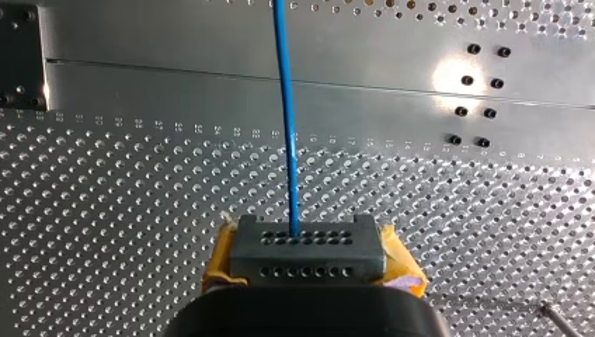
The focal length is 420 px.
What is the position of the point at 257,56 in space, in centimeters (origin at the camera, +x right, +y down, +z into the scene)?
(-4.1, -12.1, 41.5)

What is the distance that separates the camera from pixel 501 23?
16.03 inches

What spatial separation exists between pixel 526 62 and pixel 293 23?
23.2cm

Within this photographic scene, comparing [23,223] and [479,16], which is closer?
[479,16]

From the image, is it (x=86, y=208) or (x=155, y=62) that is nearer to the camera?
(x=155, y=62)

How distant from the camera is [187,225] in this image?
0.47 metres

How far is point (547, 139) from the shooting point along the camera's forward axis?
0.44 meters

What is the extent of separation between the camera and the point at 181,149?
0.45 metres

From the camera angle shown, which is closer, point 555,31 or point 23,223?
point 555,31

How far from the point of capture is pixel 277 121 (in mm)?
434

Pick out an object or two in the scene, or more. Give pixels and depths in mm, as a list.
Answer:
- table [448, 75]: 422 mm

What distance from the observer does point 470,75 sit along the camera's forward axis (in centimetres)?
42.2

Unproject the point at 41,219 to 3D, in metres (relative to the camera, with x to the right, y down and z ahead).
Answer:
(-0.284, 0.043, 0.468)

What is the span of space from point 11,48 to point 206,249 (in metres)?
0.28

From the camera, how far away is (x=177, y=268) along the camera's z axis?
487 millimetres

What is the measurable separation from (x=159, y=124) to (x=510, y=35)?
0.36m

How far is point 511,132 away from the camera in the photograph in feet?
1.44

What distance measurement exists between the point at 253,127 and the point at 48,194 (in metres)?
0.24
